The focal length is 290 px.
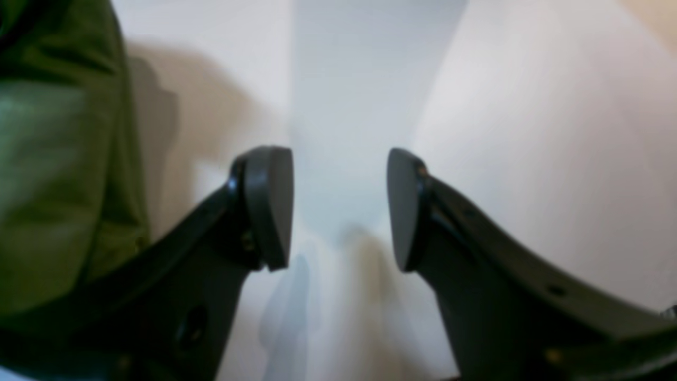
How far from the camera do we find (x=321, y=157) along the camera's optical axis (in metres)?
0.182

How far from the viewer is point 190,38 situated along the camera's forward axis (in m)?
0.162

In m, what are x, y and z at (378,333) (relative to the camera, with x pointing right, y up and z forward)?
(0.026, -0.092, 0.187)

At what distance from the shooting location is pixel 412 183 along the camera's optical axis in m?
0.088

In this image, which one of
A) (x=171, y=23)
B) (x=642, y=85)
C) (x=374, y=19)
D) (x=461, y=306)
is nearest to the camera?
(x=461, y=306)

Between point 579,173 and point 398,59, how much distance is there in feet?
0.648

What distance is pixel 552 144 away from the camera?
0.814ft

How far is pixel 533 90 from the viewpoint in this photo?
24.5 centimetres

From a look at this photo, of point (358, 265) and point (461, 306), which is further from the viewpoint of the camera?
point (358, 265)

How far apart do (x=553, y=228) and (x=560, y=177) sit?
0.147 feet

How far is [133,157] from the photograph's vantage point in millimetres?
144

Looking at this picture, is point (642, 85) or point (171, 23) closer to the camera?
point (171, 23)

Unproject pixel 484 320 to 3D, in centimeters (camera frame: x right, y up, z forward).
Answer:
(3.3, -2.9, 6.5)

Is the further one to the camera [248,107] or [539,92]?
[539,92]

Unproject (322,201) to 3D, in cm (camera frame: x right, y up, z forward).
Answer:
(-1.0, -0.6, 18.0)

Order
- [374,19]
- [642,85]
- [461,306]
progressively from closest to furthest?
[461,306] < [374,19] < [642,85]

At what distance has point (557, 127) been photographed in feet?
0.826

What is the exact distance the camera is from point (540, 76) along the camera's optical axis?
249 millimetres

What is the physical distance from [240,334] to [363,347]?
0.076 m

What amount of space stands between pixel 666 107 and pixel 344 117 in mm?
381

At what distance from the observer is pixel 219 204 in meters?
0.084

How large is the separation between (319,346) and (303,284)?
0.128ft

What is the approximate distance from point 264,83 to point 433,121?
0.393 feet
